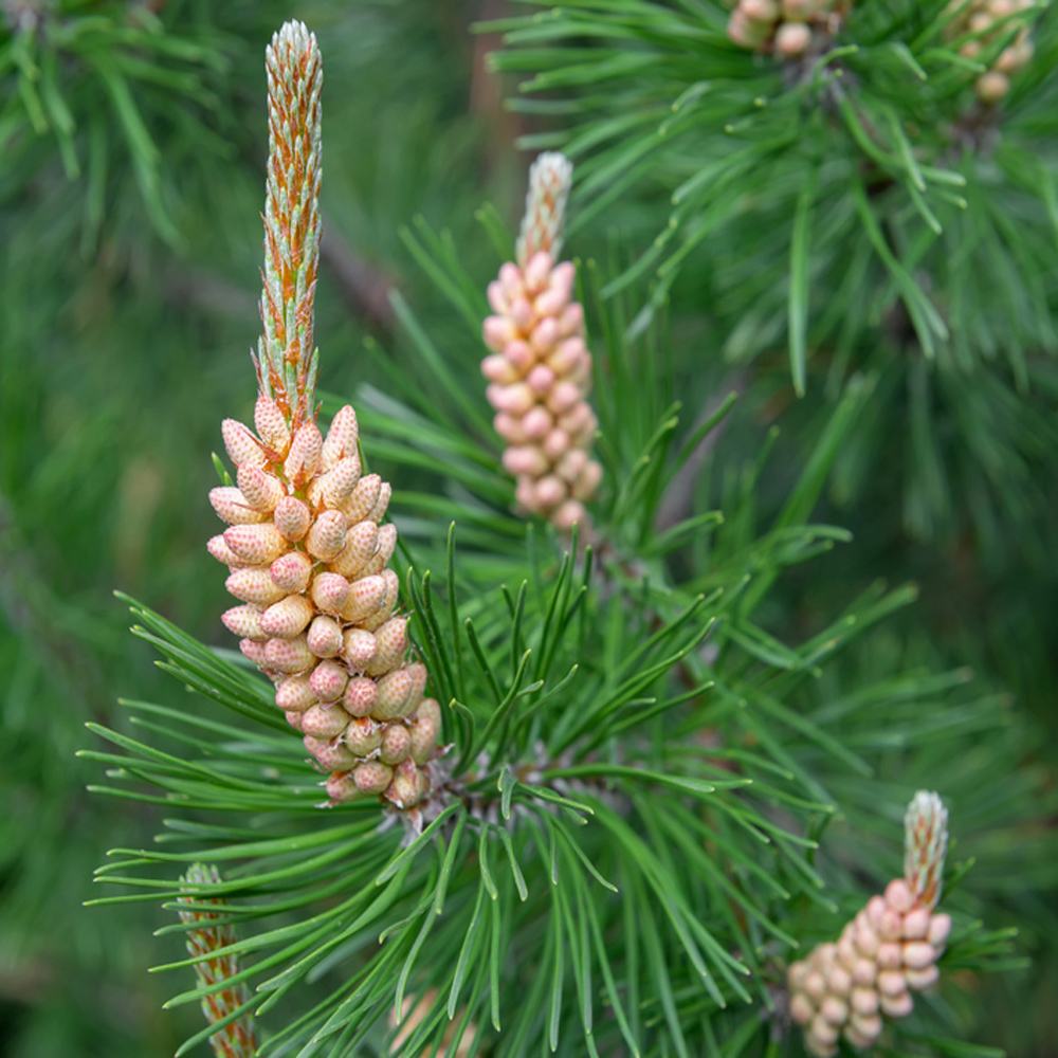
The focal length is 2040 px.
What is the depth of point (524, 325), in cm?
29.3
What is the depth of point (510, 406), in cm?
29.6
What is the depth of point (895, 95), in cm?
31.5
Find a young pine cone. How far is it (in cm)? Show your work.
Location: (315, 504)
Endpoints: (273, 38), (347, 800)
Size in pixels = √((347 − 273)² + (800 − 38)²) = 766 px
Actual size ≈ 9.0 cm
Depth = focal length × actual size ÷ size in pixels = 2040 × 9.0 ÷ 766 = 24.0 cm
